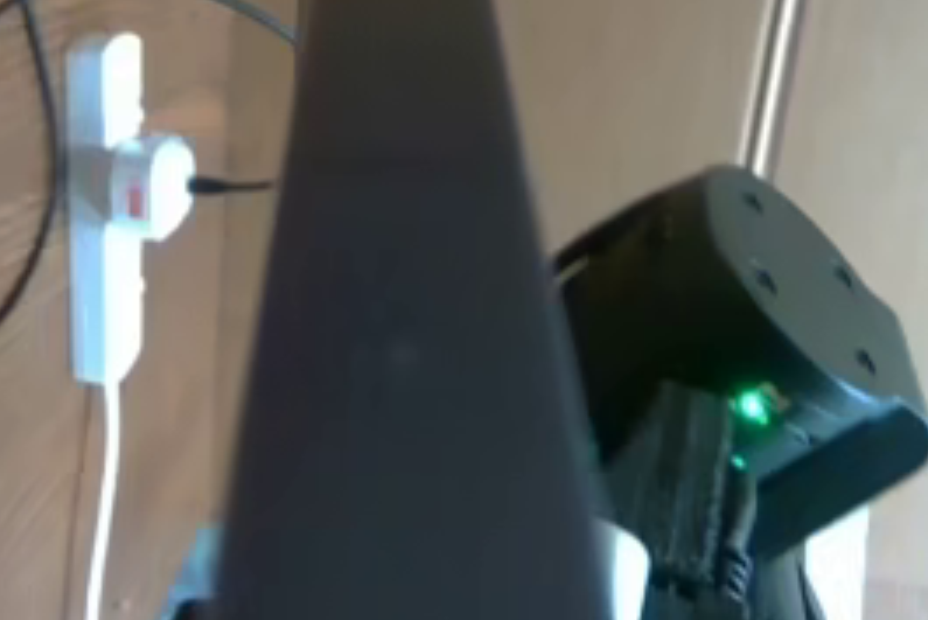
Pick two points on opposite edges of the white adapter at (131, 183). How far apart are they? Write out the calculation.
Real size ≈ 20.3 cm
Edges: (131, 36), (131, 366)
Size in the image = 366 − 36 = 330 px
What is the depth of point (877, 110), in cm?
87.9
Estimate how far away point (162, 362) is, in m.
0.851
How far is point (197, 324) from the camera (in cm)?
93.1
